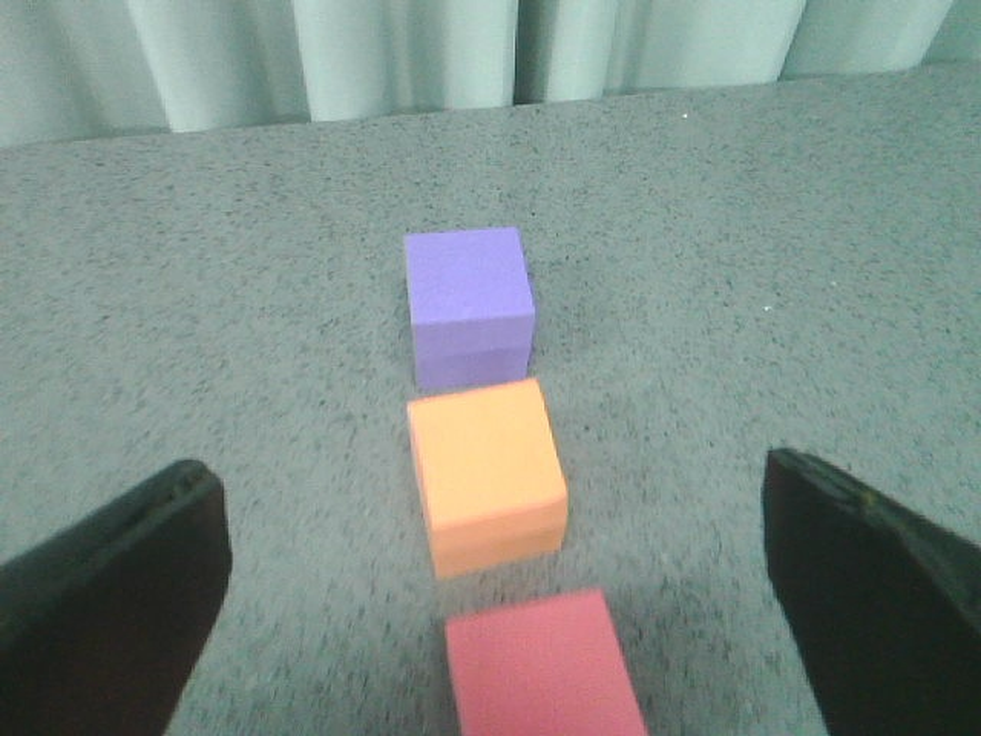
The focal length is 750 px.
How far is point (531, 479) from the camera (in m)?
0.307
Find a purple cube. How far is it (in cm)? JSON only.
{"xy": [471, 305], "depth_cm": 36.5}
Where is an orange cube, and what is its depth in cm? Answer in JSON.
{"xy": [488, 471], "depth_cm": 30.9}
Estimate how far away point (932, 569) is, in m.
0.069
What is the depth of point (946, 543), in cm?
7.2
